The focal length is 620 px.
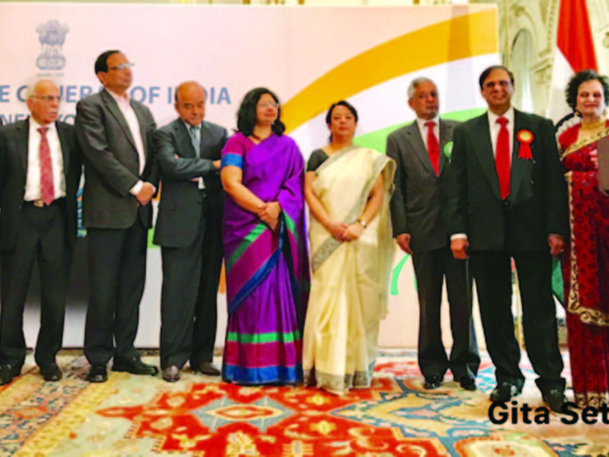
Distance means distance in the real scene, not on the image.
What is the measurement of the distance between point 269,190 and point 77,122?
110 centimetres

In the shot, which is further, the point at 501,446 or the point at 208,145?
the point at 208,145

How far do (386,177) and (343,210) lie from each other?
0.30 m

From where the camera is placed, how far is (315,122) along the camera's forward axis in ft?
13.9

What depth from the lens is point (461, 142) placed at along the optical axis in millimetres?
2916

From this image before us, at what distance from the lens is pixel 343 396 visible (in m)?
2.85

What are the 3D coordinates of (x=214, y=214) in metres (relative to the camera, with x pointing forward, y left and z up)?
(3.40, 0.50, 0.08)

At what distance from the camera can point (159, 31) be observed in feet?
13.7

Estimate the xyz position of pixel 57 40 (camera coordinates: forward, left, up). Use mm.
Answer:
(4106, 1676, 1274)

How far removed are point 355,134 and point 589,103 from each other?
5.40 feet

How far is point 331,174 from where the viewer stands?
3090 millimetres

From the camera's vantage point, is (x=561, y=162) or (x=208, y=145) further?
(x=208, y=145)

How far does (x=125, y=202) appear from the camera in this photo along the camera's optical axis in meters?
3.21

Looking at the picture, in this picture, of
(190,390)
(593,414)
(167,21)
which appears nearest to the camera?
(593,414)

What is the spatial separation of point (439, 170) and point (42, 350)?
89.6 inches

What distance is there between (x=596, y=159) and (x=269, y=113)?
1538 millimetres

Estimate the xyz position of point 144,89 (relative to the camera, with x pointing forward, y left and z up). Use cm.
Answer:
(413, 109, 94)

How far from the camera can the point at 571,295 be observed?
2716 mm

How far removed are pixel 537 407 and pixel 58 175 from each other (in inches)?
100

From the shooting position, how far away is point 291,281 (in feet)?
10.4

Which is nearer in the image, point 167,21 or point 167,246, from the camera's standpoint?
point 167,246

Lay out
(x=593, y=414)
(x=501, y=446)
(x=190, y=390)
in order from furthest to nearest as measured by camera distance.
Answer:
(x=190, y=390) → (x=593, y=414) → (x=501, y=446)

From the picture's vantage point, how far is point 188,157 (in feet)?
10.9
